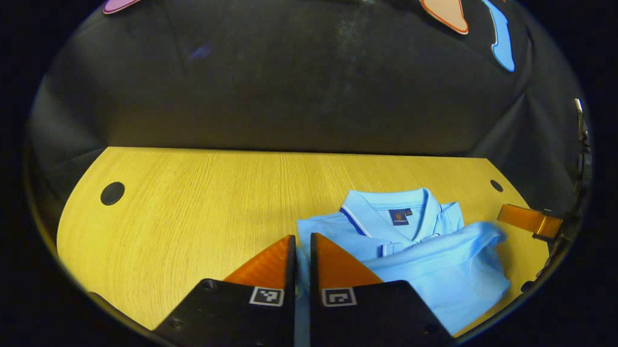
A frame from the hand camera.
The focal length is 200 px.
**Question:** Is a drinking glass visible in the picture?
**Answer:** No, there is no drinking glass visible in the picture.

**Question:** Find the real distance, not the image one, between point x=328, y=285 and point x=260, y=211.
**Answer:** approximately 15.4 cm

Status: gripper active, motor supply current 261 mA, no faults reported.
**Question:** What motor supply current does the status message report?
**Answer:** 261 mA

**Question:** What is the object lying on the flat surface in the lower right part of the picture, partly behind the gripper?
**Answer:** It is a light blue polo shirt.

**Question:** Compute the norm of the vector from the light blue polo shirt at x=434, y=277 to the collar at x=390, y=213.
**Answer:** approximately 12.0 cm

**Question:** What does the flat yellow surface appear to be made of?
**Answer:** Wood or wood laminate

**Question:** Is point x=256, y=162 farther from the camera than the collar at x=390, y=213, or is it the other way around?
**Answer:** point x=256, y=162

